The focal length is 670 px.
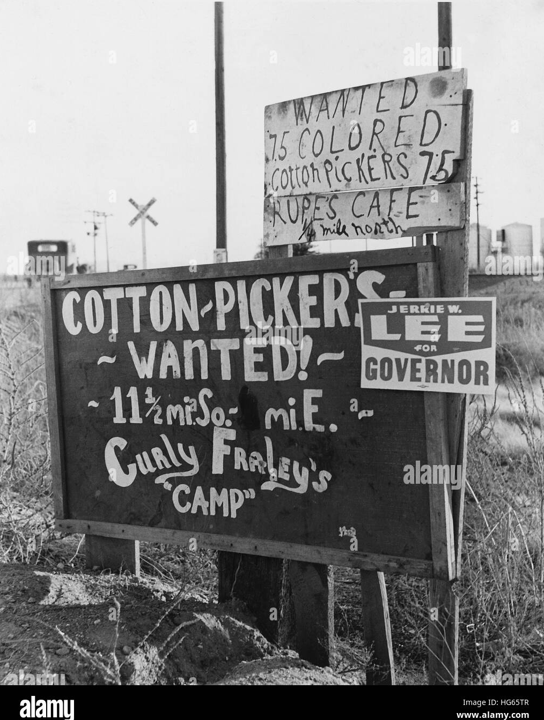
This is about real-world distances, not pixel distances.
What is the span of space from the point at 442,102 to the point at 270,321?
0.98 metres

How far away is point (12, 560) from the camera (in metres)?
3.53

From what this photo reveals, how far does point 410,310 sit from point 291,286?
47cm

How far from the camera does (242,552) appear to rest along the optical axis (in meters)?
2.62

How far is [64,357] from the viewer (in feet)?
9.93

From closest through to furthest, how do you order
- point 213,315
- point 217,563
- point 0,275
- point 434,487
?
1. point 434,487
2. point 213,315
3. point 217,563
4. point 0,275

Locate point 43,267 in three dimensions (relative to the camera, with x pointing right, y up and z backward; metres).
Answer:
(-1.07, 0.44, -3.13)

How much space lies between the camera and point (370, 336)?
2.35 m

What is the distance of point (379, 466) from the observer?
238cm

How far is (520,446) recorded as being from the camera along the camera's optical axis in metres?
4.81

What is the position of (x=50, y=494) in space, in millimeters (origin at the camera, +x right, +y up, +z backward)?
(-1418, -859, -4277)

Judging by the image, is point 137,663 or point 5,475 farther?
point 5,475

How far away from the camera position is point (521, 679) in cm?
252

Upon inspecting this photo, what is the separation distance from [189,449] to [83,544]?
145cm

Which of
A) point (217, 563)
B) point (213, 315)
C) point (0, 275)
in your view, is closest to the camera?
point (213, 315)

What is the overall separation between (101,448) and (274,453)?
2.81 feet

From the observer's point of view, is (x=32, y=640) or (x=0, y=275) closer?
(x=32, y=640)

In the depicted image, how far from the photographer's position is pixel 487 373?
7.22 feet

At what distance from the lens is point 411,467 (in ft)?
7.63

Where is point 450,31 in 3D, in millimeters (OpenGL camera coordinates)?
(1022, 1880, -3818)

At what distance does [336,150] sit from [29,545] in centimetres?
259

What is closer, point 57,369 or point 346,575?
point 57,369
